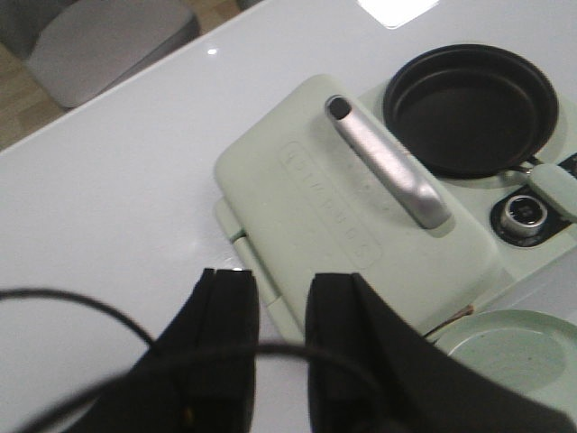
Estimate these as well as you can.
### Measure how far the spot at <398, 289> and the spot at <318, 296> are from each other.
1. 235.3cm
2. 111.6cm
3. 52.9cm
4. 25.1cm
4

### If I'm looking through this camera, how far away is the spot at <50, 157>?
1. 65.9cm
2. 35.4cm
1

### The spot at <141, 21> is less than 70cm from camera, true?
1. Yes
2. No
2

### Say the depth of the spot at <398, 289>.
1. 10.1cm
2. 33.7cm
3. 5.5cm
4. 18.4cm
2

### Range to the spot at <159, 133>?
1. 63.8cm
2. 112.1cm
1

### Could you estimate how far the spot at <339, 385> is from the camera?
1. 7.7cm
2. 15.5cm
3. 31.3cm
1

